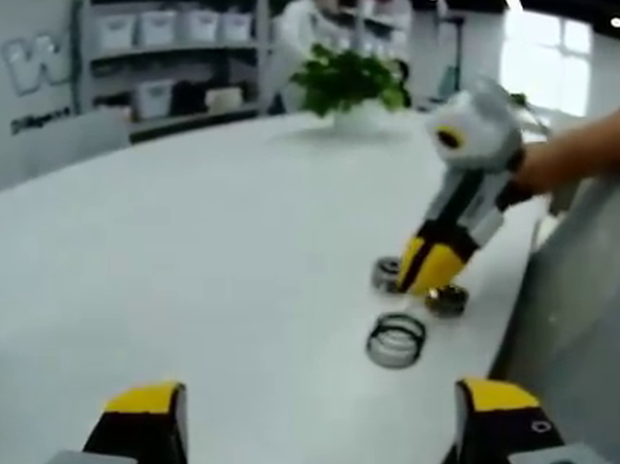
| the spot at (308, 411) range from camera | 0.20 m |
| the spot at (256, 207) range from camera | 0.50 m |
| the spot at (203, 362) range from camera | 0.23 m |
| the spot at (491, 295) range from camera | 0.30 m |
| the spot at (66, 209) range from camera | 0.52 m |
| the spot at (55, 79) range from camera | 1.67 m |
